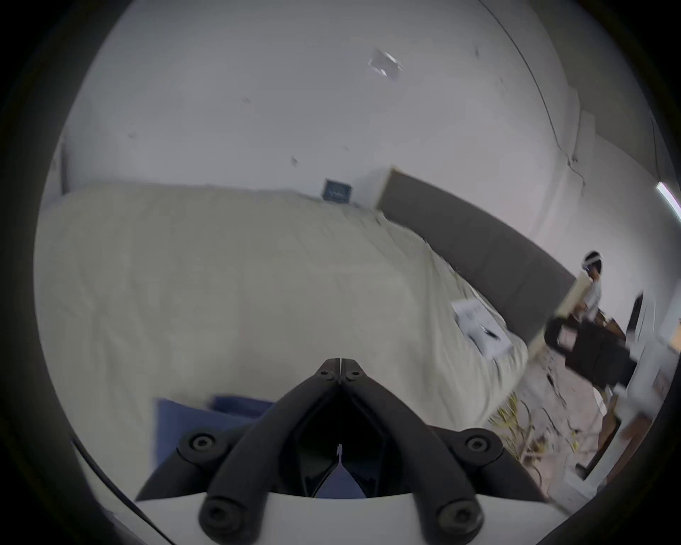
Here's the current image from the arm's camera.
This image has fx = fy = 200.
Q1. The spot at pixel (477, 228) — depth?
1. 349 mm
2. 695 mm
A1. 2. 695 mm

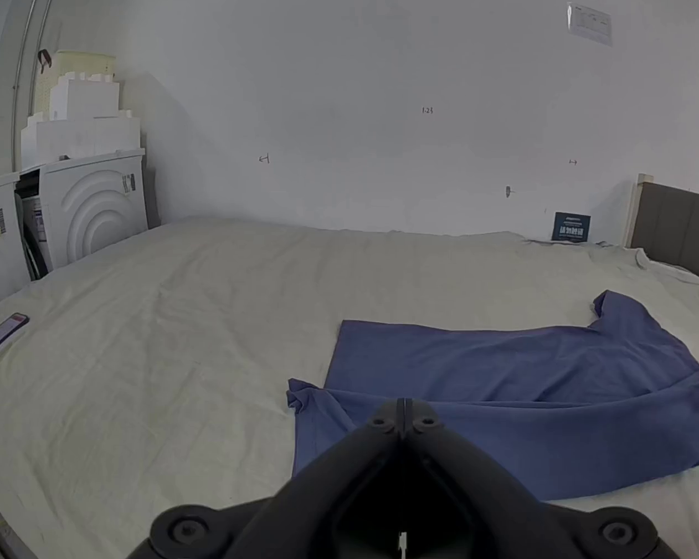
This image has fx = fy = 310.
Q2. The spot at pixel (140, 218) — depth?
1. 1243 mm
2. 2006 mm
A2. 1. 1243 mm

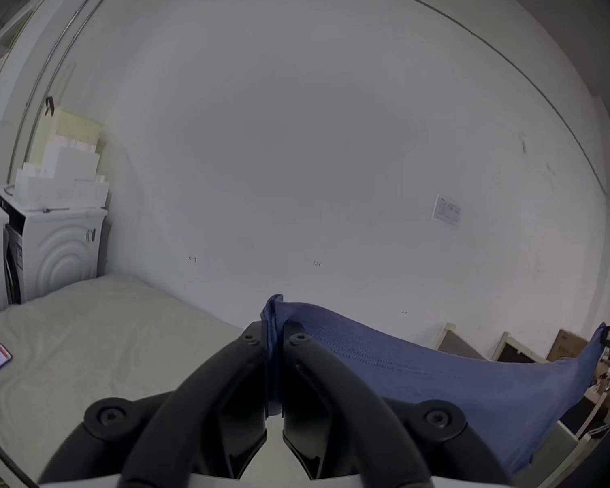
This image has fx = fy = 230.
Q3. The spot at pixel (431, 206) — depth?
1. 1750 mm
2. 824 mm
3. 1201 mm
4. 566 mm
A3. 3. 1201 mm

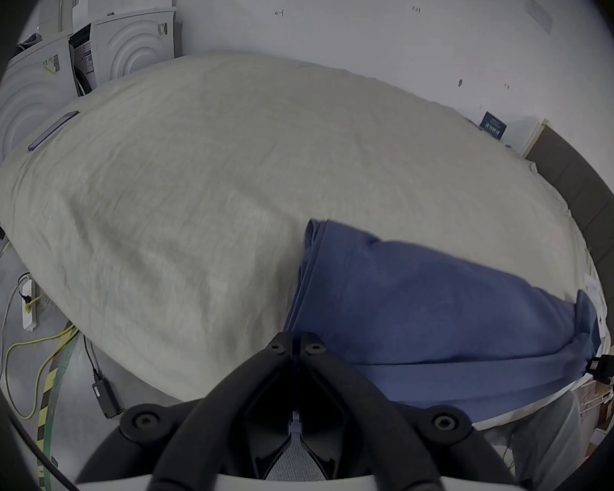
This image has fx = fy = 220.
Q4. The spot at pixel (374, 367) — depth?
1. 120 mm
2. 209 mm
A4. 1. 120 mm

